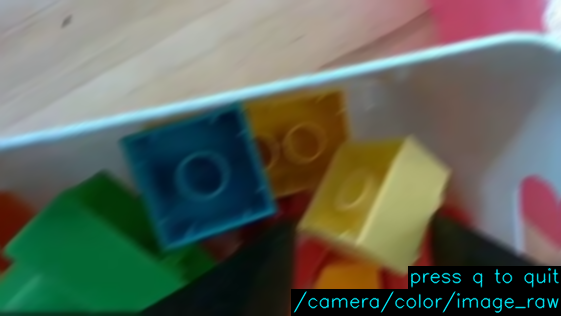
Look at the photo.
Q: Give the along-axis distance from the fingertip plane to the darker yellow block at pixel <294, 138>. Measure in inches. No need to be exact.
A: Approximately 1 in.
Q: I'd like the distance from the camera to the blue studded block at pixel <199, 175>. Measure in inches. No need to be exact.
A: Approximately 4 in.
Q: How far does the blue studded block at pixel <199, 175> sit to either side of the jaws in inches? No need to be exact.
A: Left by 2 in.
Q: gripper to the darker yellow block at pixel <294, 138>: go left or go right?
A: Left.
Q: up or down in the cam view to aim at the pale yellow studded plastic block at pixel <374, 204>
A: Up.
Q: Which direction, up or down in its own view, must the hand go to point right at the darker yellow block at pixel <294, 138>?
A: Up.
